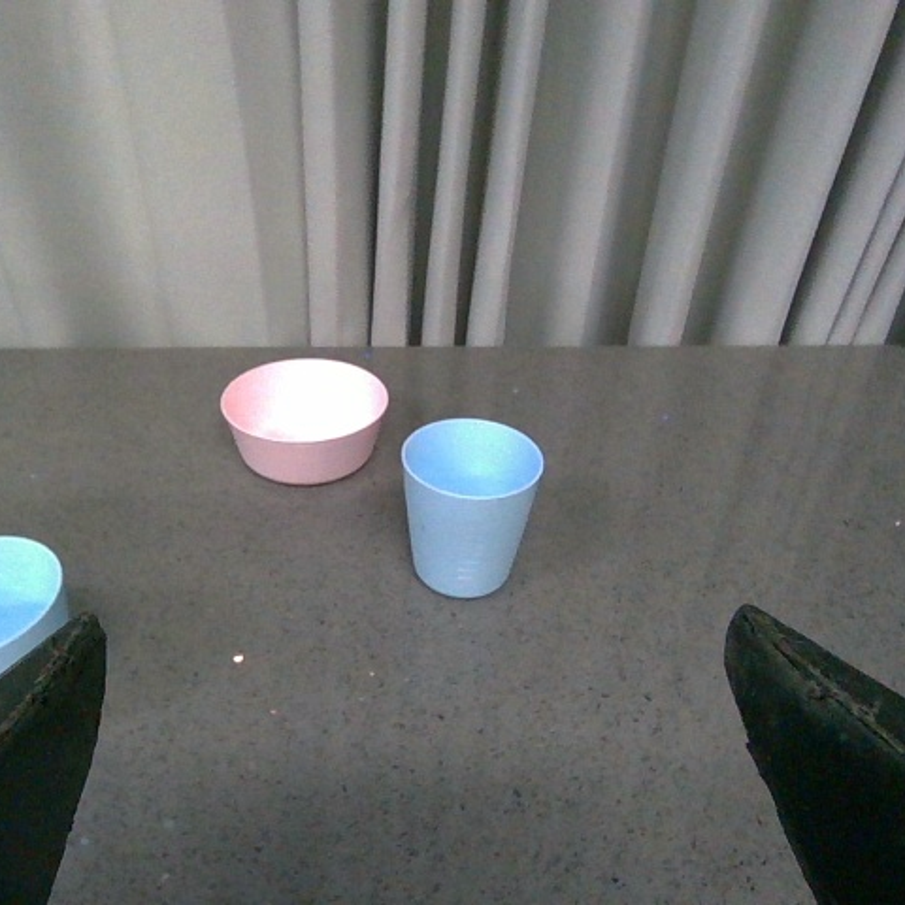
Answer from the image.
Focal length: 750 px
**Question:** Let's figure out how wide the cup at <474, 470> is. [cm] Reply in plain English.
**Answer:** The breadth of the cup at <474, 470> is about 6.4 cm.

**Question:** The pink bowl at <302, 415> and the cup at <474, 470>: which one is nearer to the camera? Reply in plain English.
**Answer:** Comparing the pink bowl at <302, 415> with the cup at <474, 470>, the nearer to the camera is the cup.

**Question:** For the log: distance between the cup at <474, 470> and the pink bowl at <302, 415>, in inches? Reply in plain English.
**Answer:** A straight line from the cup at <474, 470> to the pink bowl at <302, 415> would be 7.5 in long.

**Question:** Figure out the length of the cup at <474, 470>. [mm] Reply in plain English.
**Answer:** The longest side of the cup at <474, 470> is approximately 103 mm.

